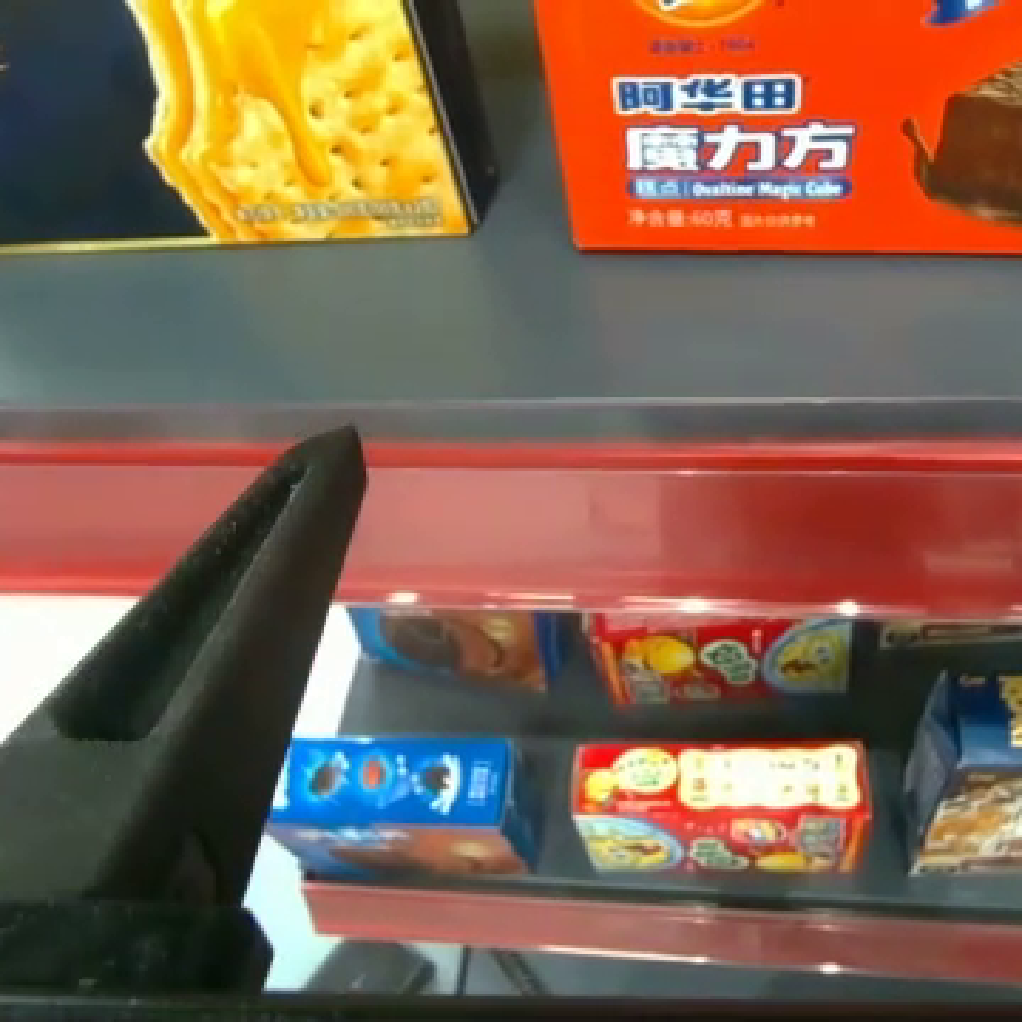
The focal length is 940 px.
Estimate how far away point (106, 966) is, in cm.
6.6
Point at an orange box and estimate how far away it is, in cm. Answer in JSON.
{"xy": [790, 126], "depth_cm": 20.3}
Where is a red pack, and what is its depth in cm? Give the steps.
Location: (677, 657)
Endpoints: (597, 658), (847, 658)
Span in the image = 847 - 597 = 250 px
Actual span: about 14.7 cm
Depth = focal length * actual span / span in the image = 940 * 14.7 / 250 = 55.3 cm
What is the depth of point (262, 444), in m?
0.210
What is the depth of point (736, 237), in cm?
22.4
